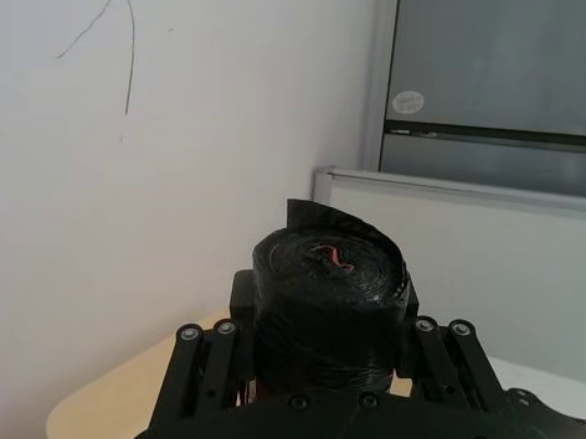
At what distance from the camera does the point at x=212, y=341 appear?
The distance from the camera to the point at x=212, y=341 is 0.156m.
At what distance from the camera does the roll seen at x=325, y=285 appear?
The distance from the camera to the roll seen at x=325, y=285 is 0.154m.
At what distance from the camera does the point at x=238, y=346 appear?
The distance from the camera to the point at x=238, y=346 is 0.157m.
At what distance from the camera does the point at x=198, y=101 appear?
The distance from the camera to the point at x=198, y=101 is 0.580m.
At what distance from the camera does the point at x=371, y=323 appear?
The distance from the camera to the point at x=371, y=323 is 0.149m.
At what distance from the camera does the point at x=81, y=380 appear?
The distance from the camera to the point at x=81, y=380 is 0.477m.
